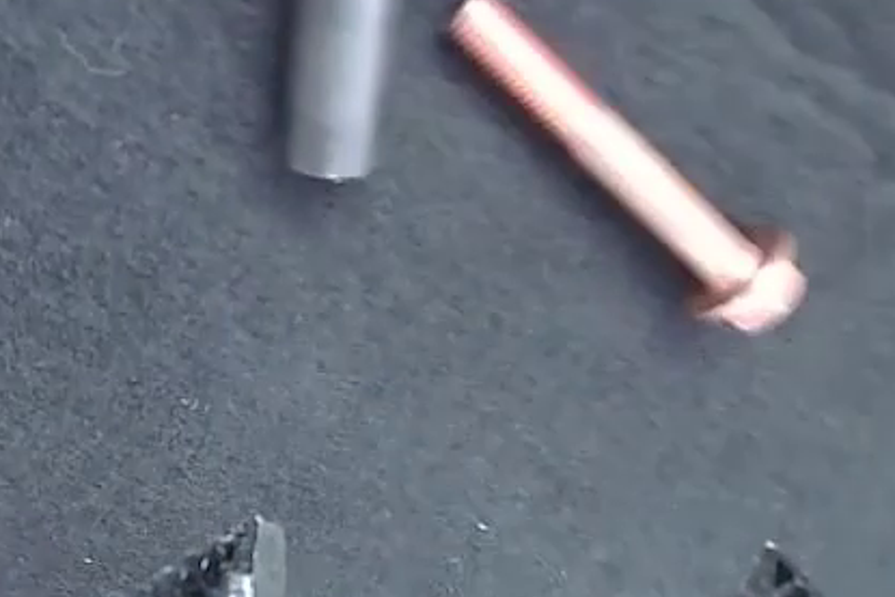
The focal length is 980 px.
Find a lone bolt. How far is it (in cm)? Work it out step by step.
Position in the image: (626, 158)
Edges: (451, 34), (788, 314)
Size in pixels = √((788 − 451)² + (314 − 34)²) = 438 px
Physical size ≈ 7.8 cm
Depth = focal length × physical size / size in pixels = 980 × 7.8 / 438 = 17.5 cm
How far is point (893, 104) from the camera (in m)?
0.17
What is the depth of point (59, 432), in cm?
21.2
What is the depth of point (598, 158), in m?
0.17
